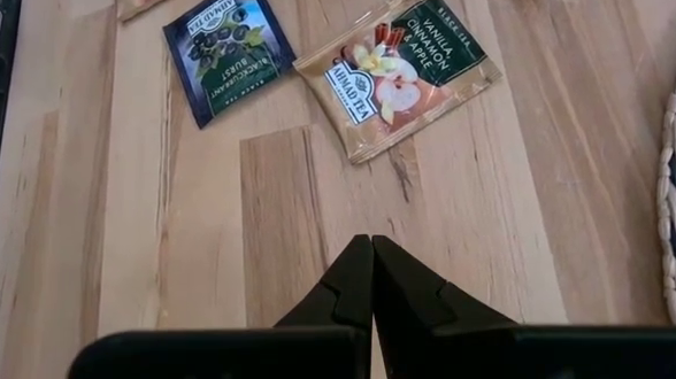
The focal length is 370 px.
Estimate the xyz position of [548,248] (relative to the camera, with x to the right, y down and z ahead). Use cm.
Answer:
(8.1, 2.3, 14.2)

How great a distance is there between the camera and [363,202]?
0.17 meters

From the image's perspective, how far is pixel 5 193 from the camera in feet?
0.79

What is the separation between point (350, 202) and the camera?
0.557 ft

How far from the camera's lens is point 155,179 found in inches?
8.12

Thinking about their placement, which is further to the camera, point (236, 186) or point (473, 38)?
point (236, 186)

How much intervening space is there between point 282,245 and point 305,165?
0.04 metres

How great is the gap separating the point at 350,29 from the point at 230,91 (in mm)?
70

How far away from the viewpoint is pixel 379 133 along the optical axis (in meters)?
0.17

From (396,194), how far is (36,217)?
22.0cm

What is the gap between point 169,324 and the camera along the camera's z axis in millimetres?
185

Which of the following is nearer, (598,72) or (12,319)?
(598,72)

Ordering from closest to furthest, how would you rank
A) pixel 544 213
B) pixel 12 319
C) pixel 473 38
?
pixel 544 213 < pixel 473 38 < pixel 12 319

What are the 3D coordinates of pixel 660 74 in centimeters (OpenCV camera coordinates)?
(12.6, -4.5, 14.3)

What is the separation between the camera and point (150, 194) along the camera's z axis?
20.5 cm

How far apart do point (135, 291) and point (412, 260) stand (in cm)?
16.8

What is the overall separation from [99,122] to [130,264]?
0.09m

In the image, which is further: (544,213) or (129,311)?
(129,311)

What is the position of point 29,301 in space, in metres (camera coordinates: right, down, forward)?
(-0.178, 0.065, 0.215)

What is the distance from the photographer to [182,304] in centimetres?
18.5

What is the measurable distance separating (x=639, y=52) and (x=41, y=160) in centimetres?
32.4

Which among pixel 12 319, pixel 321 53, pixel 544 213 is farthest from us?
pixel 12 319

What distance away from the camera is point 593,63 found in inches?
5.94
